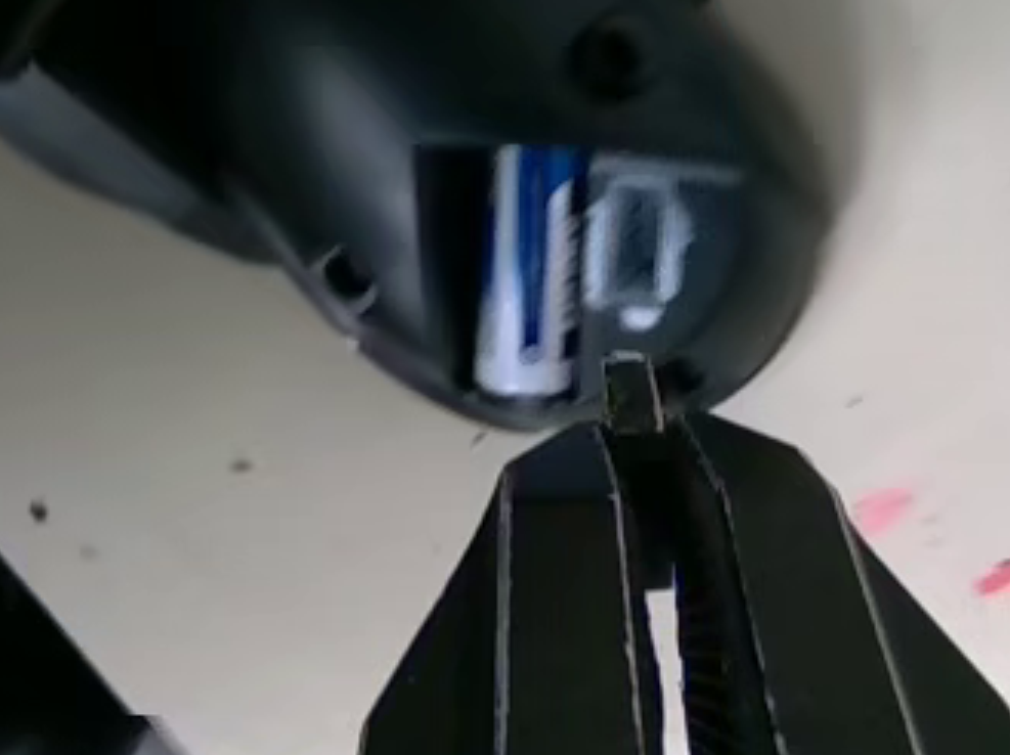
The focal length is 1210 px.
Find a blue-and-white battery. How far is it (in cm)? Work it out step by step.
Location: (529, 314)
Endpoints: (487, 270), (579, 275)
Size in pixels = √((579 − 487)² + (275 − 270)²) = 92 px
Real size ≈ 1.1 cm
Depth = focal length × real size ÷ size in pixels = 1210 × 1.1 ÷ 92 = 14.5 cm
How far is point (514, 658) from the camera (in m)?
0.067
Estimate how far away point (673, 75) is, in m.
0.128
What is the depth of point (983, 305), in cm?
14.8
